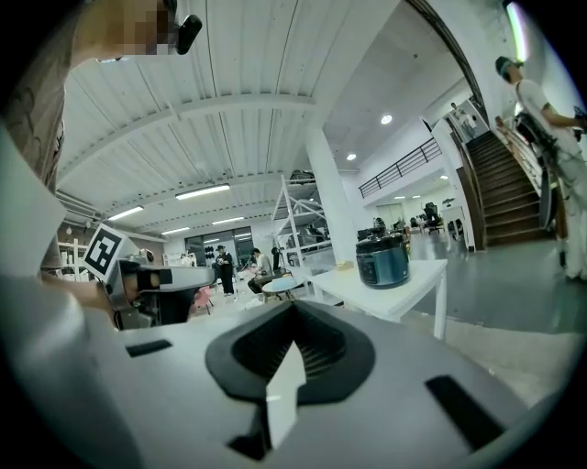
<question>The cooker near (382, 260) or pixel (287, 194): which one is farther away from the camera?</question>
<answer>pixel (287, 194)</answer>
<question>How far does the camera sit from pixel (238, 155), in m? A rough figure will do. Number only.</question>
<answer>2.29</answer>
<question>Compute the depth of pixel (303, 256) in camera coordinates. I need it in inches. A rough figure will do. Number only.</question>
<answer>73</answer>
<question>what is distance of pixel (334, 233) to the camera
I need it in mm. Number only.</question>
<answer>1643</answer>
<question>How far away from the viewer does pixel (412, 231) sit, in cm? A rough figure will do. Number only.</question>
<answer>513</answer>
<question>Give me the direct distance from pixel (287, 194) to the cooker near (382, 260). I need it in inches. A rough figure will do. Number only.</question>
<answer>56</answer>
